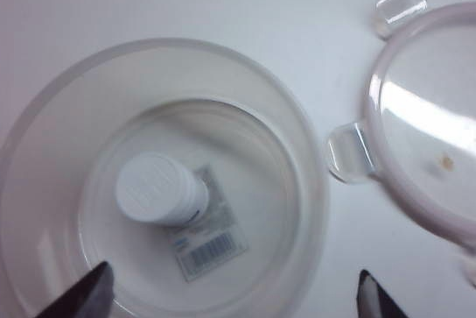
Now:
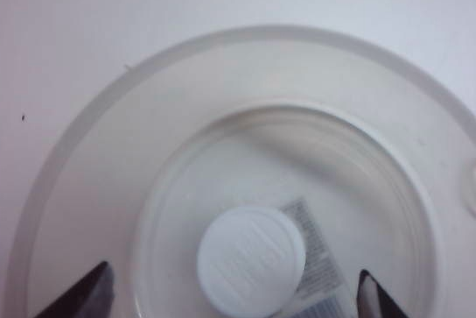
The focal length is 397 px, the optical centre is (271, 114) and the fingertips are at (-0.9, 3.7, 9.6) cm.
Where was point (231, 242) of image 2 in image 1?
[138, 174]
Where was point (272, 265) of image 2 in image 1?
[164, 188]
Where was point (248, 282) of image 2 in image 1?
[148, 199]
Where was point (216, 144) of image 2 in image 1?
[147, 127]
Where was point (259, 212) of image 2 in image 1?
[159, 156]
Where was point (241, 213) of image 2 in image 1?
[147, 156]
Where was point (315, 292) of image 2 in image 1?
[214, 230]
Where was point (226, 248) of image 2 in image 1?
[134, 178]
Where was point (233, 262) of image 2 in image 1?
[138, 186]
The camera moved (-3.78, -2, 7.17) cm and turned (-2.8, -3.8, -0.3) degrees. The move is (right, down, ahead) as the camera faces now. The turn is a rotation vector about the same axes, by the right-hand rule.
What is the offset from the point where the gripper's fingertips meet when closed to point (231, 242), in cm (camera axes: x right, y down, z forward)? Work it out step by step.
Match in image 1: (138, 174)
Lens distortion: small
Corrected for the turn = (138, 174) rotated by (2.8, 3.8, 0.3) degrees = (167, 153)
Parallax in y = 153 - 242 = -89 px
Pixels from centre = 153 - 114 = 39 px
Depth = (focal length * move down - pixels from centre * move ahead) / parallax = (397 * (-2) - 39 * 7.17) / (-89) = (-794 - 279.63) / (-89) = -1073.63 / (-89) = 12.1 cm
Right of the camera = (x - centre x) * depth / focal length = (231 - 271) * 12.1 / 397 = -1.2 cm
Down from the camera = (y - centre y) * depth / focal length = (242 - 114) * 12.1 / 397 = 3.9 cm
Offset = (right, down, depth) - fingertips = (-1.2, 3.9, 12.1) - (-0.9, 3.7, 9.6) = (-0.3, 0.2, 2.5) cm
Would the fingertips close on that exact spot? no
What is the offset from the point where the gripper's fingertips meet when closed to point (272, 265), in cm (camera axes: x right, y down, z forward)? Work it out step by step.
Match in image 1: (164, 188)
Lens distortion: small
Corrected for the turn = (164, 188) rotated by (2.8, 3.8, 0.3) degrees = (192, 167)
Parallax in y = 167 - 265 = -98 px
Pixels from centre = 167 - 114 = 53 px
Depth = (focal length * move down - pixels from centre * move ahead) / parallax = (397 * (-2) - 53 * 7.17) / (-98) = (-794 - 380.01) / (-98) = -1174.01 / (-98) = 12.0 cm
Right of the camera = (x - centre x) * depth / focal length = (272 - 271) * 12.0 / 397 = 0.0 cm
Down from the camera = (y - centre y) * depth / focal length = (265 - 114) * 12.0 / 397 = 4.6 cm
Offset = (right, down, depth) - fingertips = (0.0, 4.6, 12.0) - (-0.9, 3.7, 9.6) = (0.9, 0.9, 2.4) cm
Would the fingertips close on that exact spot? no
